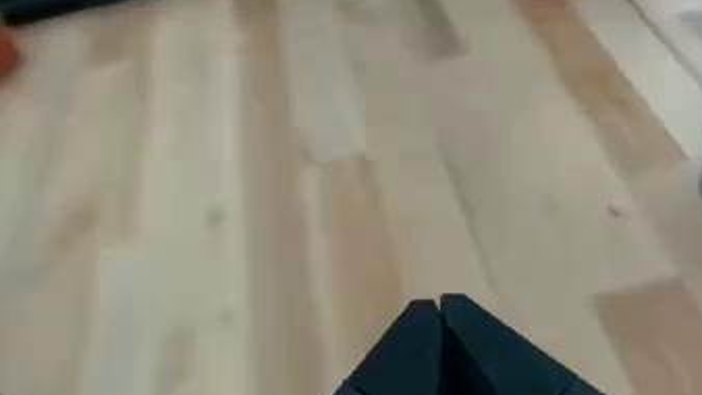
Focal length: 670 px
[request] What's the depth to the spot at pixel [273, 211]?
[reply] approx. 41.3 centimeters
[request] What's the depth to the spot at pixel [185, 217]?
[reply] approx. 42.3 centimeters
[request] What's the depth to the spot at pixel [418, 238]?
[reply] approx. 37.6 centimeters
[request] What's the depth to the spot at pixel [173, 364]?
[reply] approx. 34.6 centimeters
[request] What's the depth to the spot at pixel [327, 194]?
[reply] approx. 41.5 centimeters
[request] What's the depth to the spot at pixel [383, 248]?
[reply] approx. 37.5 centimeters
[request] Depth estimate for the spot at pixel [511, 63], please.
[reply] approx. 47.4 centimeters
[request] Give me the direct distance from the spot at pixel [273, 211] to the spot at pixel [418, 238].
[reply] approx. 9.4 centimeters
